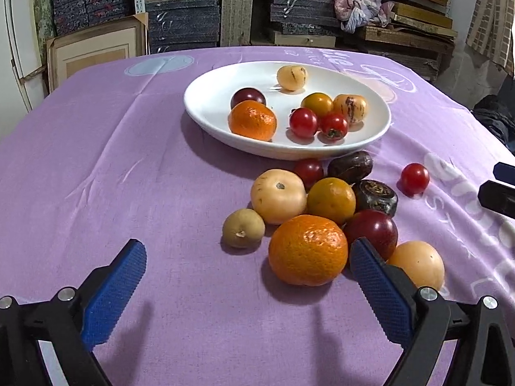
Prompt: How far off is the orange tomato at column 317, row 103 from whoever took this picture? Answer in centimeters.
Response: 27.1 centimeters

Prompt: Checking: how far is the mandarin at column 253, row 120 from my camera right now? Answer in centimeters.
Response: 23.0 centimeters

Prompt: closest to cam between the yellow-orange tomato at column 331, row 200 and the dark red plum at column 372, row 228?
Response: The dark red plum

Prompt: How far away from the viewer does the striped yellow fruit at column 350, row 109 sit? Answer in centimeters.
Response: 26.8 centimeters

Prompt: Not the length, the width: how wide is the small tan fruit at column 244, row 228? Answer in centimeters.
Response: 2.9 centimeters

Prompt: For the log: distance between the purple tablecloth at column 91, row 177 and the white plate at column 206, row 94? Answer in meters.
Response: 0.184 meters

